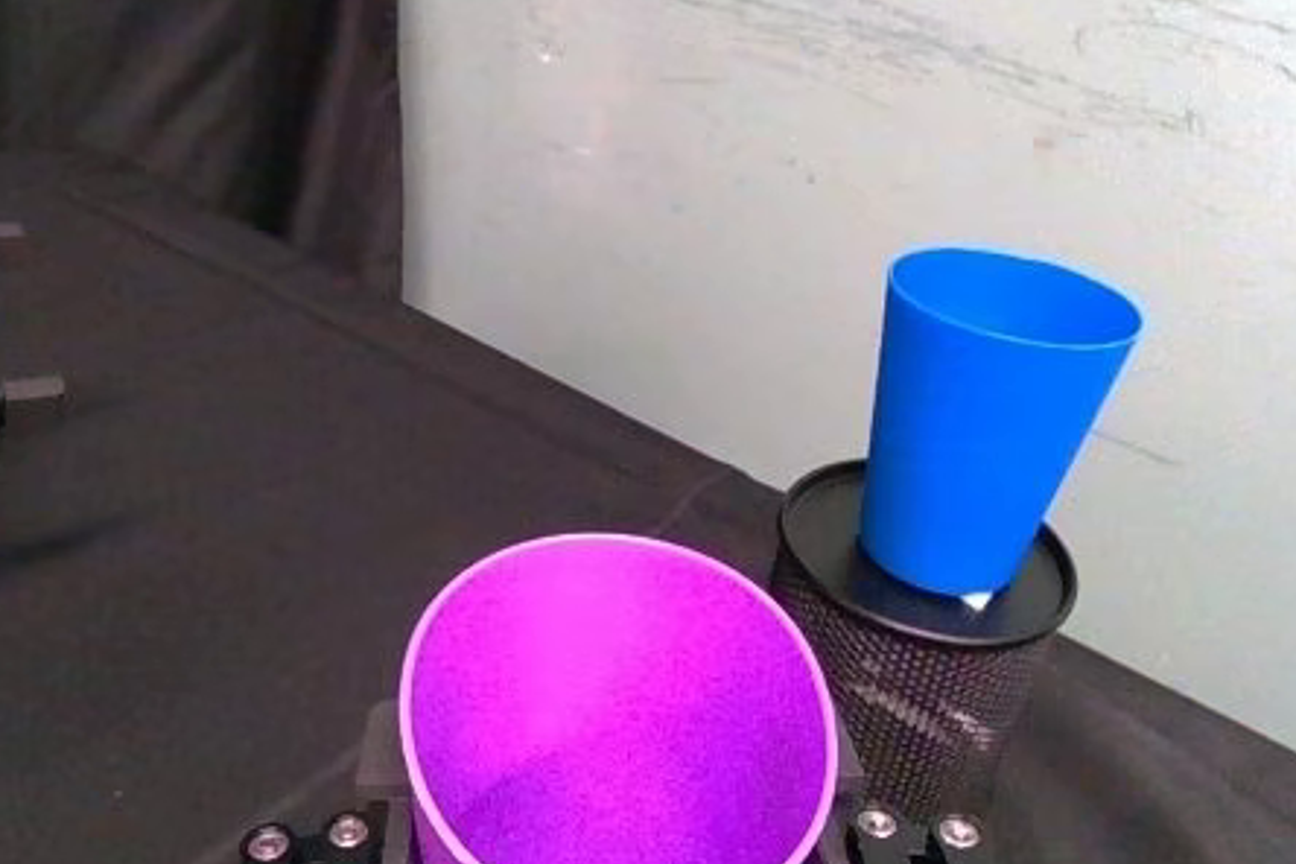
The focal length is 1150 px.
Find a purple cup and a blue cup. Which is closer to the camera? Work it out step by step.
Purple cup: pixel (620, 734), depth ≈ 17.4 cm
Blue cup: pixel (1002, 342), depth ≈ 27.2 cm
Depths: 17.4 < 27.2
Answer: purple cup
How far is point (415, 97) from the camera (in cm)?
102.2
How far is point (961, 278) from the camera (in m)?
0.33
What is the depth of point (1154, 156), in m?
0.61
